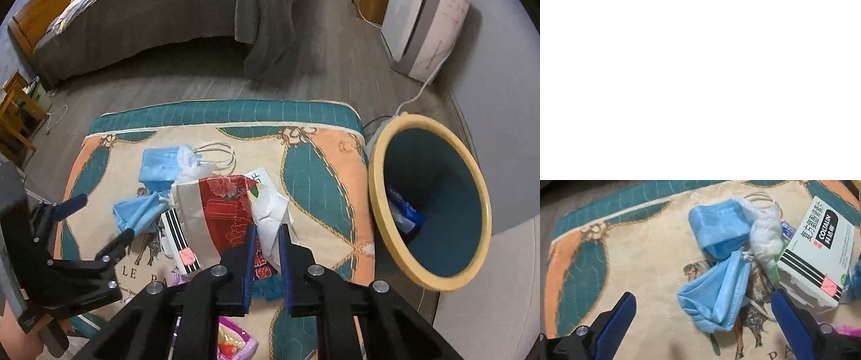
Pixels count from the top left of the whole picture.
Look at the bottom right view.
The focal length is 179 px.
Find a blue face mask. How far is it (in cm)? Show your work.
Position in the image: (718, 293)
Opposite edges: (706, 271), (737, 316)
Span in the image = √((737 - 706)² + (316 - 271)²) = 55 px
True span ≈ 4.7 cm
Depth = focal length · true span / span in the image = 179 · 4.7 / 55 = 15.3 cm
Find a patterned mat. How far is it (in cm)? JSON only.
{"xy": [645, 272], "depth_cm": 18.5}
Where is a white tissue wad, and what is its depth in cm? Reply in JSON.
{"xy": [764, 233], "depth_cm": 16.8}
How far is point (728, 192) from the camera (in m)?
0.234
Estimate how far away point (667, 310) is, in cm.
16.4
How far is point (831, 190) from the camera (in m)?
0.231
